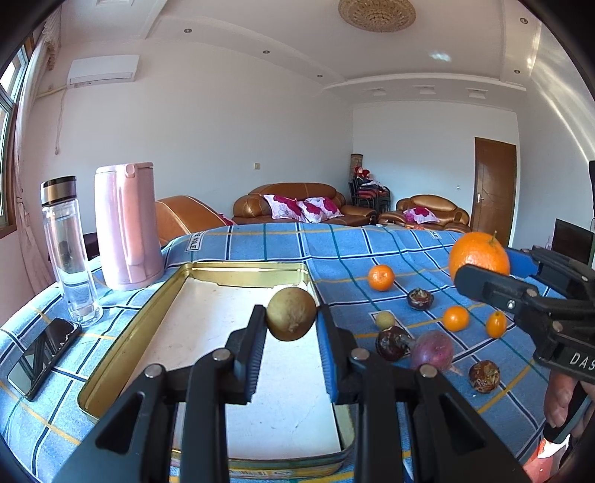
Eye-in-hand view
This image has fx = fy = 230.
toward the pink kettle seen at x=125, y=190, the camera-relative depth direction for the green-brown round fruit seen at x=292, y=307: farther
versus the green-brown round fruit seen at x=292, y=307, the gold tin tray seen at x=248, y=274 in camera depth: farther
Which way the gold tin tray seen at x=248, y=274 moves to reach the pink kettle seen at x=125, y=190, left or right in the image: left.
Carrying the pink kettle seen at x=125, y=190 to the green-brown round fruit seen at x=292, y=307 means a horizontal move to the right in the frame.
